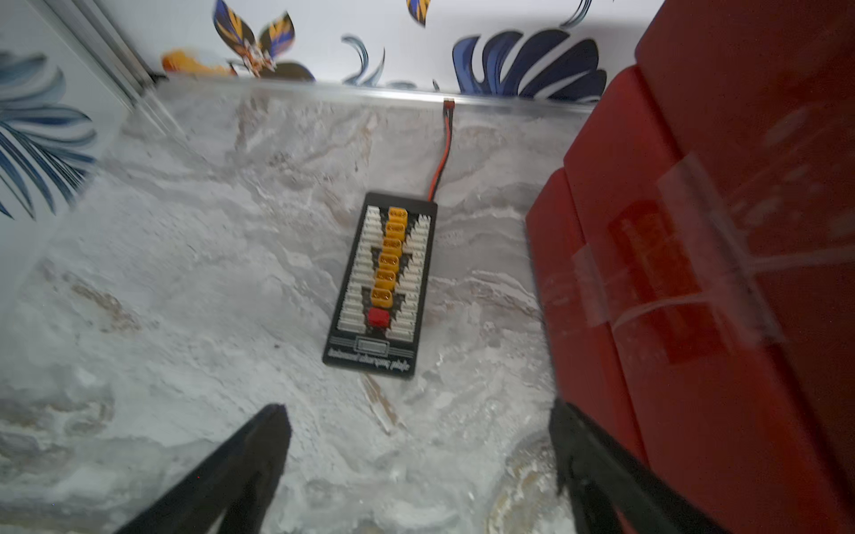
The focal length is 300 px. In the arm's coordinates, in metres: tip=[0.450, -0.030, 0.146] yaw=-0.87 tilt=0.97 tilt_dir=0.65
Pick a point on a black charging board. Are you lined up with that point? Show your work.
Black charging board: pixel (384, 281)
Spot straight below the gripper: (407, 424)
Offset right in the image ≈ -0.021 m
Offset up in the image ≈ 0.092 m
Image right, in the arm's axes = (cos(yaw), sin(yaw)) = (cos(-0.87), sin(-0.87)) = (0.645, -0.764)
Image up, in the arm's axes = (-sin(yaw), cos(yaw)) = (0.764, 0.645)
Move = offset right · image right + offset up · image up = -0.021 · (0.645, -0.764) + 0.092 · (0.764, 0.645) = (0.057, 0.075) m
New position = tip + move = (0.450, -0.030) + (0.057, 0.075) = (0.507, 0.045) m
Distance to move = √(0.057² + 0.075²) = 0.094 m
Lined up (within 0.02 m)? 0.094 ≥ 0.02, so no
